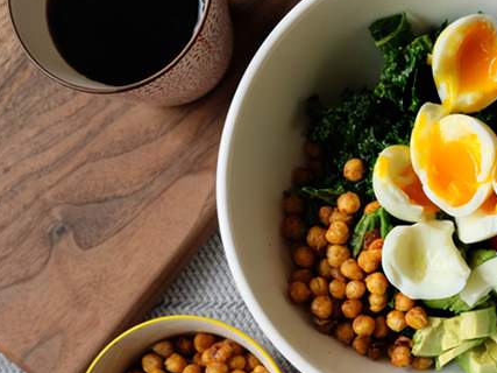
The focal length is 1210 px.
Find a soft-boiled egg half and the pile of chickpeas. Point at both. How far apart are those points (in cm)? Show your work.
Soft-boiled egg half: pixel (454, 159), depth ≈ 58.8 cm
Pile of chickpeas: pixel (349, 278), depth ≈ 62.3 cm
Offset across the image ≈ 7.9 cm
Depth offset = 62.3 - 58.8 = 3.5 cm
Total distance = √(offset across the image² + depth offset²) = √(7.9² + 3.5²) = 8.6 cm
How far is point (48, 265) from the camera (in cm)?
65.6
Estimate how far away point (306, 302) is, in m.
0.629
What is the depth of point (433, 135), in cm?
59.0
